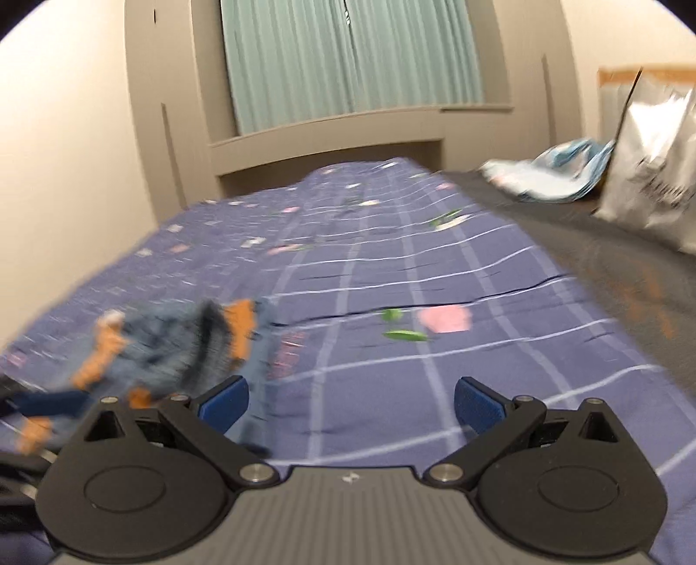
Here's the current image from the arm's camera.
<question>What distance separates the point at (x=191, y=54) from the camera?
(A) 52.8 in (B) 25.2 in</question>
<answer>A</answer>
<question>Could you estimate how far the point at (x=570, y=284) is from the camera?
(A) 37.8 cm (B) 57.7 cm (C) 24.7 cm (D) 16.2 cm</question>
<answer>C</answer>
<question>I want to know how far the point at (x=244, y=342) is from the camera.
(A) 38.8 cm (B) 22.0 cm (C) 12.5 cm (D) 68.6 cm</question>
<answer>B</answer>
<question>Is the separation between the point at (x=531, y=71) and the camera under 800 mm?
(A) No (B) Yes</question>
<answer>A</answer>
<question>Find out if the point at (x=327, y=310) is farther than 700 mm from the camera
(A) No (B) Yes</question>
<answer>A</answer>
